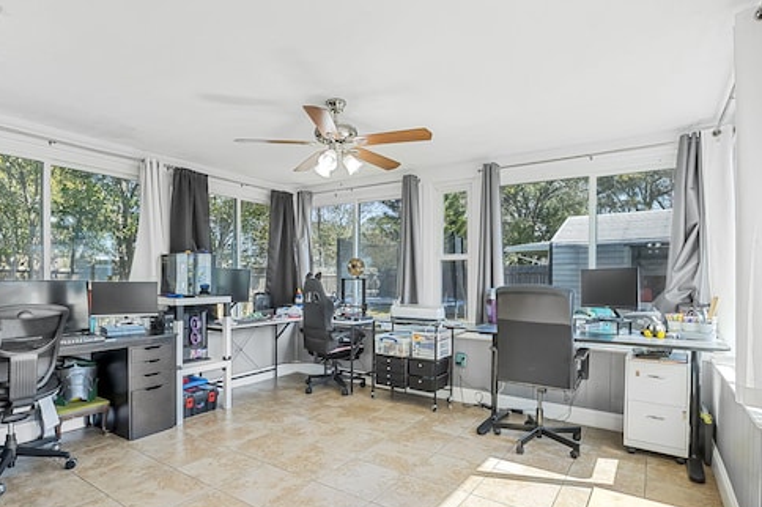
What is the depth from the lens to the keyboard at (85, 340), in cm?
318.6
